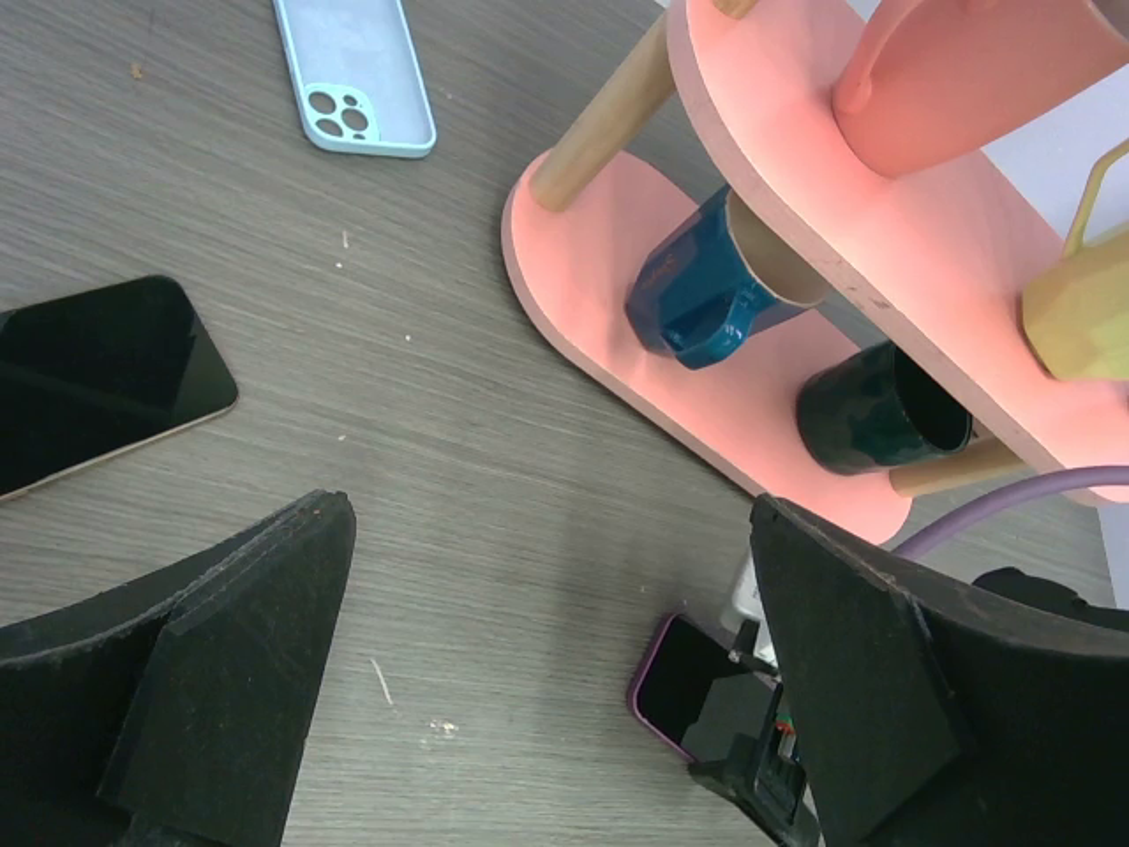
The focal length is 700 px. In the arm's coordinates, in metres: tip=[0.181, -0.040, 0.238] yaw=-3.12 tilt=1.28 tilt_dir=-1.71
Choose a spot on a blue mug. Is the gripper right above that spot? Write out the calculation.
Blue mug: at (699, 299)
Going straight down, the gripper lands at: (320, 610)
Offset right in the picture ≈ 0.163 m
Offset up in the picture ≈ 0.167 m
Picture right, in the arm's axes = (cos(yaw), sin(yaw)) = (cos(-3.12), sin(-3.12)) = (-1.000, -0.022)
Picture up, in the arm's axes = (-sin(yaw), cos(yaw)) = (0.022, -1.000)
Move = offset right * picture right + offset up * picture up = 0.163 * (-1.000, -0.022) + 0.167 * (0.022, -1.000) = (-0.159, -0.171) m
New position = tip + move = (0.181, -0.040) + (-0.159, -0.171) = (0.022, -0.211) m
Length of the move = sqrt((-0.159)^2 + (-0.171)^2) = 0.233 m
Lined up (within 0.02 m)? 0.233 >= 0.02, so no
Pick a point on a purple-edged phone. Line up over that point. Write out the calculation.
Purple-edged phone: at (695, 697)
Going straight down, the gripper lands at: (320, 610)
Offset right in the picture ≈ 0.226 m
Offset up in the picture ≈ -0.041 m
Picture right, in the arm's axes = (cos(yaw), sin(yaw)) = (cos(-3.12), sin(-3.12)) = (-1.000, -0.022)
Picture up, in the arm's axes = (-sin(yaw), cos(yaw)) = (0.022, -1.000)
Move = offset right * picture right + offset up * picture up = 0.226 * (-1.000, -0.022) + (-0.041) * (0.022, -1.000) = (-0.227, 0.036) m
New position = tip + move = (0.181, -0.040) + (-0.227, 0.036) = (-0.046, -0.004) m
Length of the move = sqrt((-0.227)^2 + 0.036^2) = 0.230 m
Lined up before moving (within 0.02 m)? 0.230 >= 0.02, so no
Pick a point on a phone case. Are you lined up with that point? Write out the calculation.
Phone case: at (350, 53)
Going straight down, the gripper lands at: (320, 610)
Offset right in the picture ≈ -0.026 m, ignoring height (the point only appears right of the landing spot because of the viewpoint)
Offset up in the picture ≈ 0.335 m
Picture right, in the arm's axes = (cos(yaw), sin(yaw)) = (cos(-3.12), sin(-3.12)) = (-1.000, -0.022)
Picture up, in the arm's axes = (-sin(yaw), cos(yaw)) = (0.022, -1.000)
Move = offset right * picture right + offset up * picture up = -0.026 * (-1.000, -0.022) + 0.335 * (0.022, -1.000) = (0.033, -0.334) m
New position = tip + move = (0.181, -0.040) + (0.033, -0.334) = (0.214, -0.374) m
Length of the move = sqrt(0.033^2 + (-0.334)^2) = 0.336 m
Lined up (within 0.02 m)? 0.336 >= 0.02, so no
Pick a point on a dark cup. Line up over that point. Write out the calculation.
Dark cup: at (872, 413)
Going straight down, the gripper lands at: (320, 610)
Offset right in the picture ≈ 0.315 m
Offset up in the picture ≈ 0.132 m
Picture right, in the arm's axes = (cos(yaw), sin(yaw)) = (cos(-3.12), sin(-3.12)) = (-1.000, -0.022)
Picture up, in the arm's axes = (-sin(yaw), cos(yaw)) = (0.022, -1.000)
Move = offset right * picture right + offset up * picture up = 0.315 * (-1.000, -0.022) + 0.132 * (0.022, -1.000) = (-0.312, -0.139) m
New position = tip + move = (0.181, -0.040) + (-0.312, -0.139) = (-0.131, -0.179) m
Length of the move = sqrt((-0.312)^2 + (-0.139)^2) = 0.342 m
Lined up before moving (within 0.02 m)? 0.342 >= 0.02, so no
